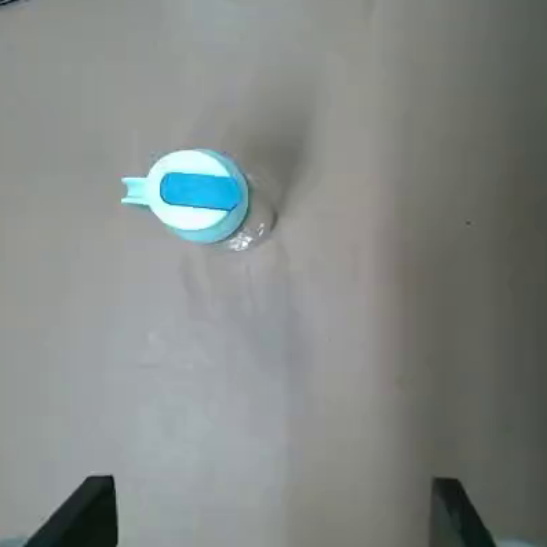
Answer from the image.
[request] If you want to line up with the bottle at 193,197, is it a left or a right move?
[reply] left
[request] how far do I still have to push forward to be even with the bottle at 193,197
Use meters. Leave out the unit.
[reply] 0.212
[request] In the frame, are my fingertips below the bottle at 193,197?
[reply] yes
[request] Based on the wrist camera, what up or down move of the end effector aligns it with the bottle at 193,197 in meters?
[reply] 0.101 up
